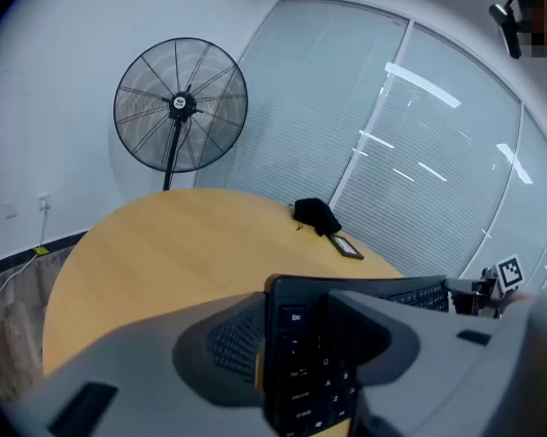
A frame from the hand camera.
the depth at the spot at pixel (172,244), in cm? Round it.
26 centimetres
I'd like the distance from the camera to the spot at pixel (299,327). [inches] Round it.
3 inches
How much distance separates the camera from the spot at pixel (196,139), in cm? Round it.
86 centimetres
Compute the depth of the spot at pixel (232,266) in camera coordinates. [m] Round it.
0.28 metres
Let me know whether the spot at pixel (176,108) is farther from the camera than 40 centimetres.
yes
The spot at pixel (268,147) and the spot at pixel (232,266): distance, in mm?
868 millimetres
